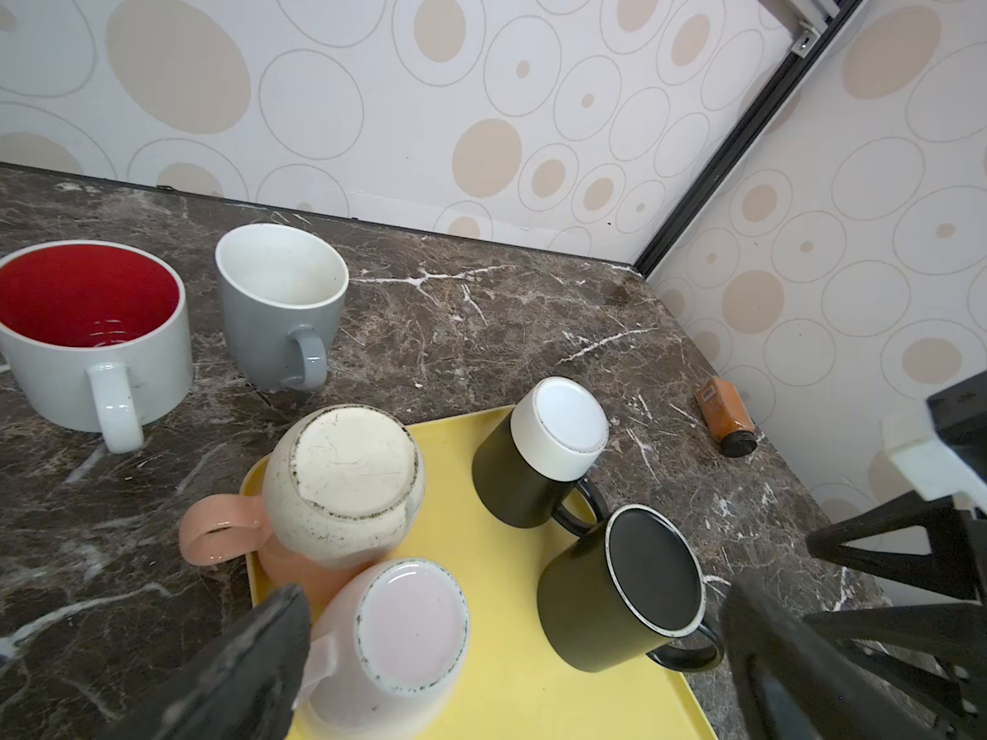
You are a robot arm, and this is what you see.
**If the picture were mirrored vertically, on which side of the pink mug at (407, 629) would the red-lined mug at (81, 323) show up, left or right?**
left

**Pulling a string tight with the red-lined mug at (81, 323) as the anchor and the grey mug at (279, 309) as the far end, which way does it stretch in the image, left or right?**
right

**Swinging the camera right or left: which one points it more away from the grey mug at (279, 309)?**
right

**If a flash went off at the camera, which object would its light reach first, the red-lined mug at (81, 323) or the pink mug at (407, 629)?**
the pink mug

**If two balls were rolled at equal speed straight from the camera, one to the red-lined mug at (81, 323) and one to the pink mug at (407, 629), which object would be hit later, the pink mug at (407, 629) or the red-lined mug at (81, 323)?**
the red-lined mug

